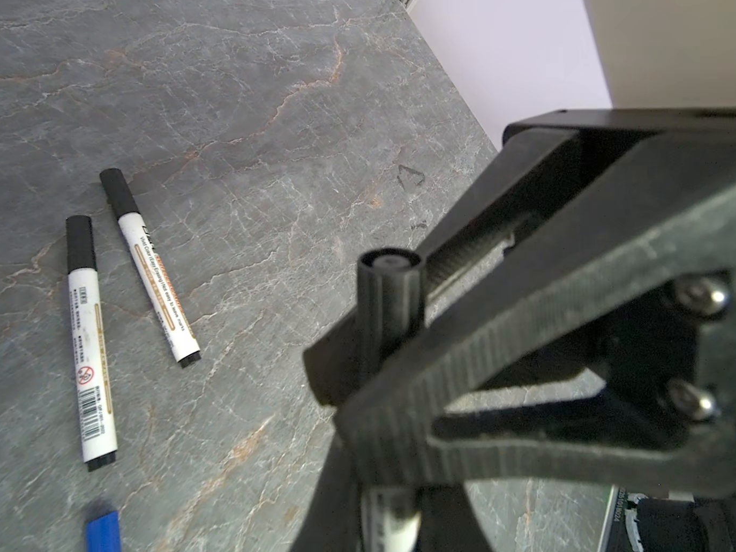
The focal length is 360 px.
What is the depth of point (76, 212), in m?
0.237
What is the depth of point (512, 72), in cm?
60.4
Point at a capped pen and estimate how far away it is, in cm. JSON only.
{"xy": [91, 354], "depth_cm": 20.2}
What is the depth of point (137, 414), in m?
0.213
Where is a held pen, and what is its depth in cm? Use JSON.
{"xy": [385, 527], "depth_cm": 6.4}
